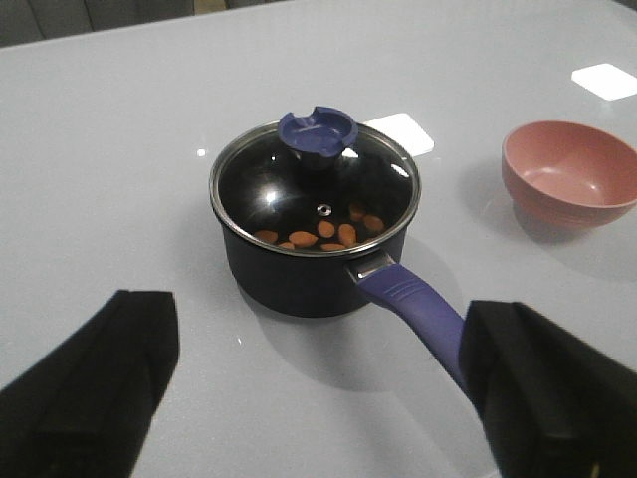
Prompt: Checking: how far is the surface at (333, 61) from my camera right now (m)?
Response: 0.726

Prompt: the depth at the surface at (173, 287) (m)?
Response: 0.431

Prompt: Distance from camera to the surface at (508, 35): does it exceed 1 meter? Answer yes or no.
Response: No

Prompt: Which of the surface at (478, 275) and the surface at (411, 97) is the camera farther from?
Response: surface at (411, 97)

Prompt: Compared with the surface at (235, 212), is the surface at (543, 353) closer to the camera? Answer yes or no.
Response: Yes

